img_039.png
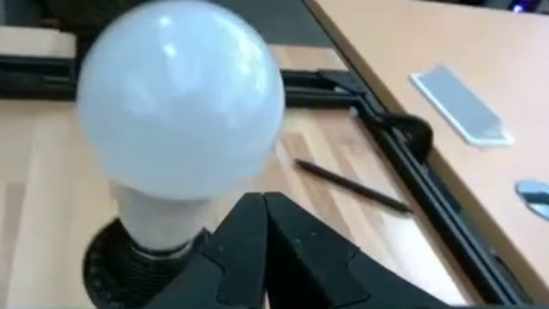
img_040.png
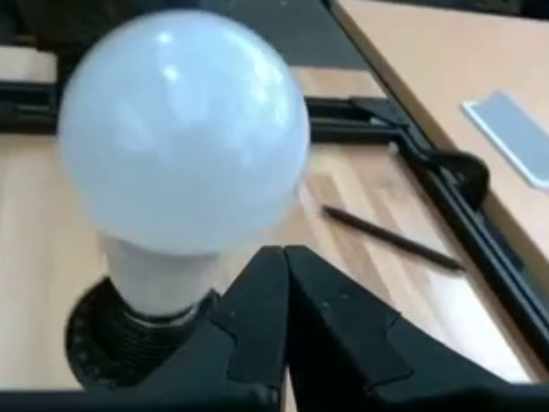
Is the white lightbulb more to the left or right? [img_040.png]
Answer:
Left
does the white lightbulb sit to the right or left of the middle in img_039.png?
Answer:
Left
